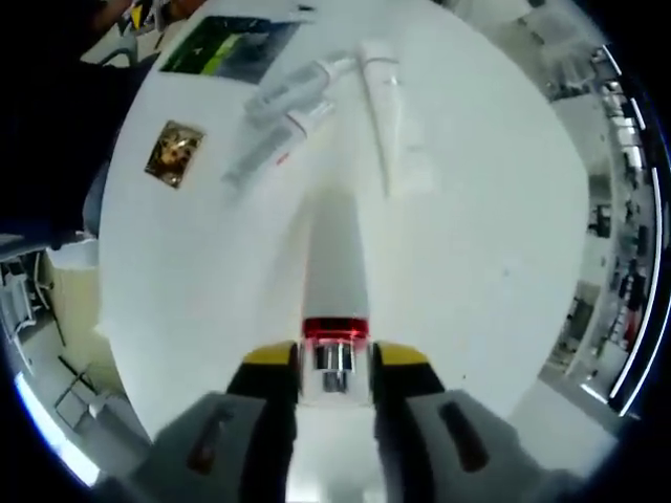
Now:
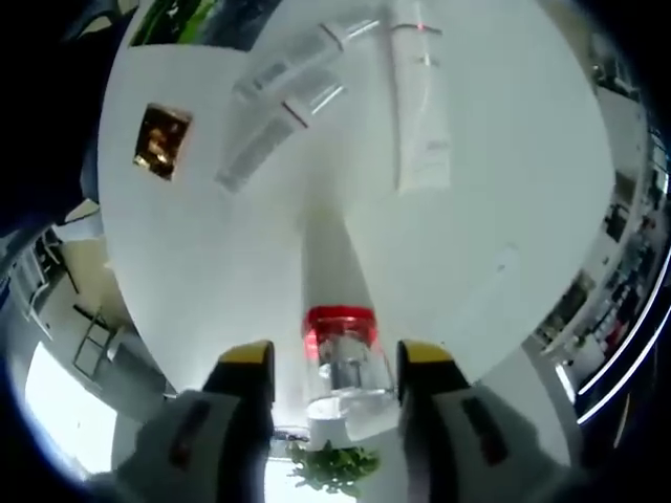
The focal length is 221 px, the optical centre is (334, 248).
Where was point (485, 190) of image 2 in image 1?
[469, 188]
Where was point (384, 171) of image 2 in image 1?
[374, 175]
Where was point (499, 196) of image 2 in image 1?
[484, 193]
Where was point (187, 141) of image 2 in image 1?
[198, 153]
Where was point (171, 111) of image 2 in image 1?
[186, 128]
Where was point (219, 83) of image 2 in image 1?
[232, 106]
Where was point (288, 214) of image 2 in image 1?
[289, 221]
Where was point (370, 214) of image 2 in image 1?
[367, 218]
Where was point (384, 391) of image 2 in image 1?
moved
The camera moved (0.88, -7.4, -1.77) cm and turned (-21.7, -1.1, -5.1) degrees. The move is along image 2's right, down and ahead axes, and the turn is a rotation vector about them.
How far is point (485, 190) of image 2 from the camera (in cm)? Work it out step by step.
Same point in image 1: (469, 188)
Lens distortion: too large to triangulate
Depth by eye ≈ 20.9 cm
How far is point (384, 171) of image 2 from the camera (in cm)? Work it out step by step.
Same point in image 1: (374, 175)
Lens distortion: small
With the camera's turn undone = (374, 175) rotated by (21.7, 1.1, 5.1) degrees = (401, 68)
Shift in y = 68 − 171 = -103 px
Pixels from centre = 68 − 248 = -180 px
Depth = (focal length × move down − pixels from centre × move ahead) / shift = (221 × (-7.4) − (-180) × (-1.77)) / (-103) = (-1635.4 − 318.6) / (-103) = -1954 / (-103) = 19.0 cm
